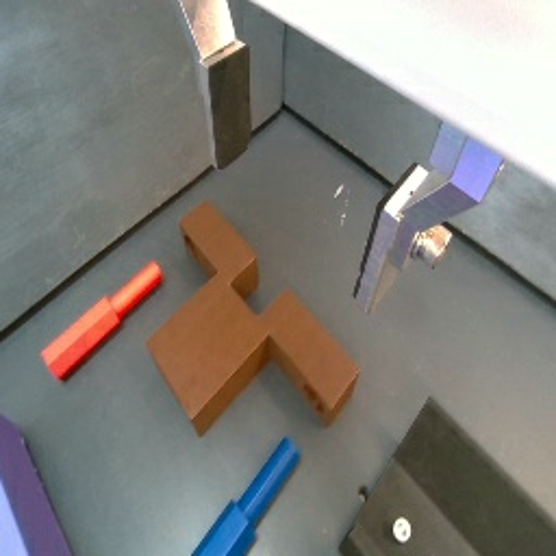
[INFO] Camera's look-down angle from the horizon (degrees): 53
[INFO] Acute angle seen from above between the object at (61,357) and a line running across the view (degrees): 47
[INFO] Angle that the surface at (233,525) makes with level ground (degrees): 2
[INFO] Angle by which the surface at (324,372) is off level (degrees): 1
